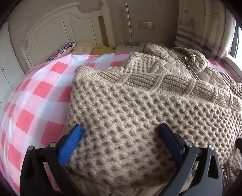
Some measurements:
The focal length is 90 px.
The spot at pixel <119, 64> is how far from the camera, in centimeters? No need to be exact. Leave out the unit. 27
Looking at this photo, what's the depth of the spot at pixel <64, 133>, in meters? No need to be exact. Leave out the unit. 0.14
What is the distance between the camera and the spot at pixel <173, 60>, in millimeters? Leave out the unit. 215
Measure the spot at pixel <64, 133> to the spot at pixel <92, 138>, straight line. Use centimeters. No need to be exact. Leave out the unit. 8
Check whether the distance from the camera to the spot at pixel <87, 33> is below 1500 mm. yes
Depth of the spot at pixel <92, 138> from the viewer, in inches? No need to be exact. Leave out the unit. 4
